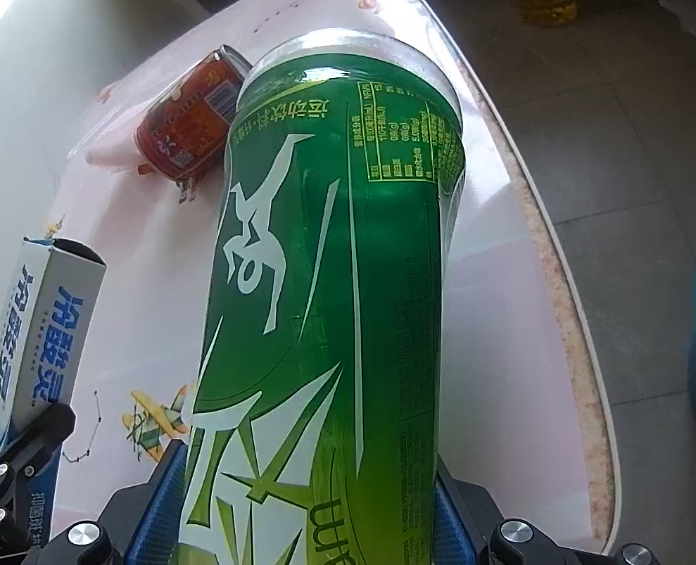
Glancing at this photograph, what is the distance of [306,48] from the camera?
0.112 m

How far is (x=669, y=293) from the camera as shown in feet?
1.750

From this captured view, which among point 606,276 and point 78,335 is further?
point 606,276

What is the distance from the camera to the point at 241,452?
80 mm

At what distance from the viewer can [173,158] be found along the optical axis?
258mm

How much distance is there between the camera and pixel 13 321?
13.1cm

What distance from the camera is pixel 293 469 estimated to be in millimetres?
77

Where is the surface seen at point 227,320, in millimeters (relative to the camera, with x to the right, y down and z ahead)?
(-26, 8, 92)

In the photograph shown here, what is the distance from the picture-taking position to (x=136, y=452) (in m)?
0.232

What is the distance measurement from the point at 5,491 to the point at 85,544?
83mm

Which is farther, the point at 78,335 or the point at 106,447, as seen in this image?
the point at 106,447

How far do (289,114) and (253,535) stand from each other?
96mm

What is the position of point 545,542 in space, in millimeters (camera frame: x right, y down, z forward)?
(40, 49, 67)

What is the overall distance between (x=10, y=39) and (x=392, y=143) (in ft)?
2.746

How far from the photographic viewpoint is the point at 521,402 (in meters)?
0.152

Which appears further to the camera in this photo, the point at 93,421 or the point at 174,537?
the point at 93,421

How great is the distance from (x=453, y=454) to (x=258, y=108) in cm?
13.8
